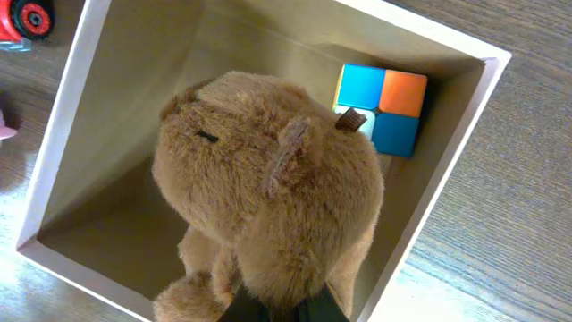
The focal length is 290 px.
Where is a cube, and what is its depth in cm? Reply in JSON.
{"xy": [396, 126], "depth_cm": 17.4}
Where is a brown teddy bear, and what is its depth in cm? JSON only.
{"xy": [266, 173], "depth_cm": 7.7}
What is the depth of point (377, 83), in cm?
17.3
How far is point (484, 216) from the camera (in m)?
0.221
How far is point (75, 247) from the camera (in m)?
0.176
